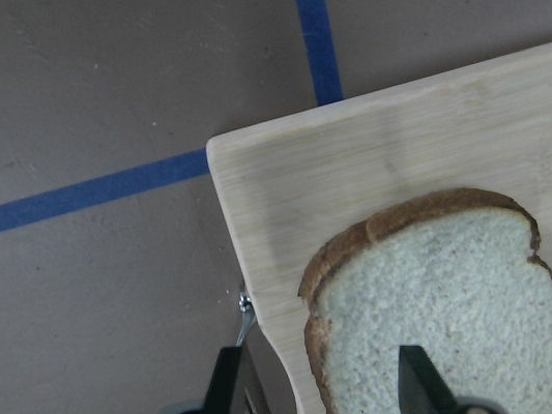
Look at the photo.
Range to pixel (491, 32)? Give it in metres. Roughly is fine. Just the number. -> 0.17
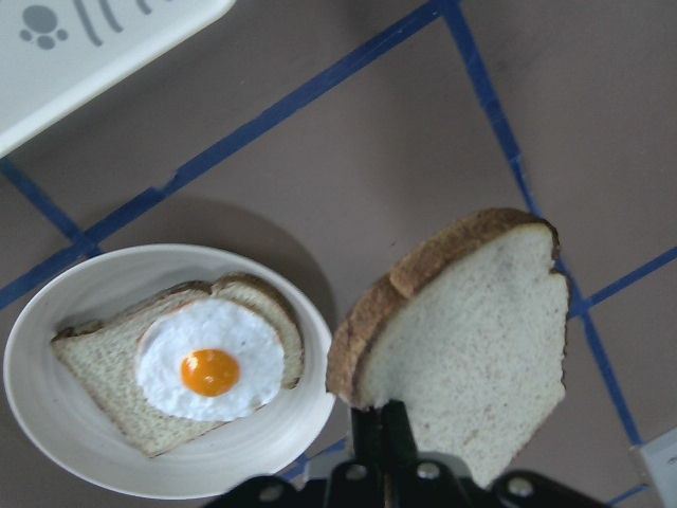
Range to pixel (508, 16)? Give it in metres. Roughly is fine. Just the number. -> 0.27
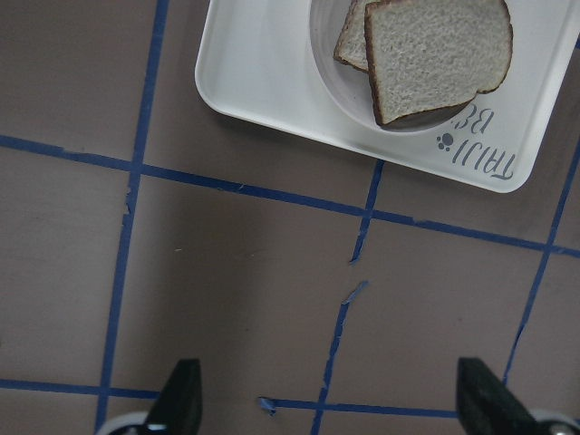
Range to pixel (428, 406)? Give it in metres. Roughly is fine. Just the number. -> 0.52
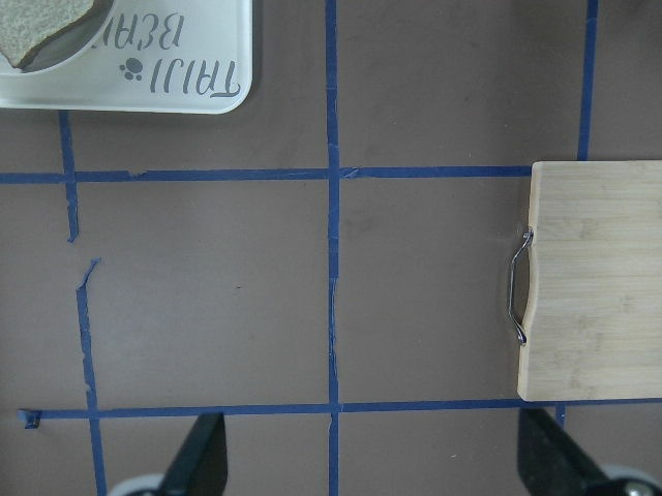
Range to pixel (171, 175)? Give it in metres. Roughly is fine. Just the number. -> 0.44
